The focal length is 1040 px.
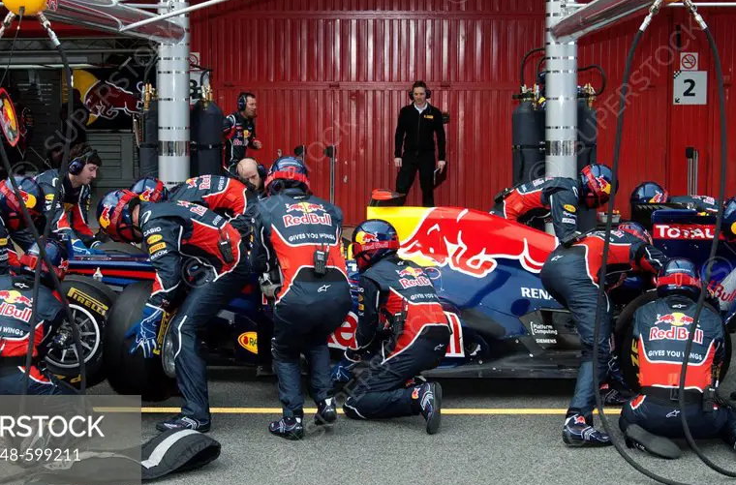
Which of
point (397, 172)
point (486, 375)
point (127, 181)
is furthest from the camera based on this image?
point (127, 181)

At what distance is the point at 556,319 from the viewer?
680cm

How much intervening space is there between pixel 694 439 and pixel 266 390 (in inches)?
113

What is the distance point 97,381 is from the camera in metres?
6.84

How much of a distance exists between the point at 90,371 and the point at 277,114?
9164mm

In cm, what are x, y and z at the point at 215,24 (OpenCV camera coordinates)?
(-227, -324, 1537)

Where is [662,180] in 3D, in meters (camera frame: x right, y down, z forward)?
(4.46, -0.94, 15.79)

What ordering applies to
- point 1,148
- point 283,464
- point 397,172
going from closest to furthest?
1. point 1,148
2. point 283,464
3. point 397,172

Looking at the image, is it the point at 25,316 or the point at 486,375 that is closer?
the point at 25,316

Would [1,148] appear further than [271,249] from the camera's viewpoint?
No

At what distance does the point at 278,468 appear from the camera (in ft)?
18.2

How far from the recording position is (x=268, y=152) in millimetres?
15607

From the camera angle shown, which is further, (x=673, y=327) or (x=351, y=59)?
(x=351, y=59)

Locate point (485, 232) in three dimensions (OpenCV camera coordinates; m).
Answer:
(0.78, -0.06, 6.93)

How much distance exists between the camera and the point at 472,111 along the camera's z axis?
15558 mm

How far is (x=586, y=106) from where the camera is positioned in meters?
10.6

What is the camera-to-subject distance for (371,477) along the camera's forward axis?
5.39m

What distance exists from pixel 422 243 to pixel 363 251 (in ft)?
2.24

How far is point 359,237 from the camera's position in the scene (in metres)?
6.49

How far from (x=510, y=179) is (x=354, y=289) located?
957cm

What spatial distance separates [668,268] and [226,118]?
22.0 ft

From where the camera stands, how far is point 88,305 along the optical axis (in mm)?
6818

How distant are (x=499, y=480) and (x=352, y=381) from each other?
149 cm
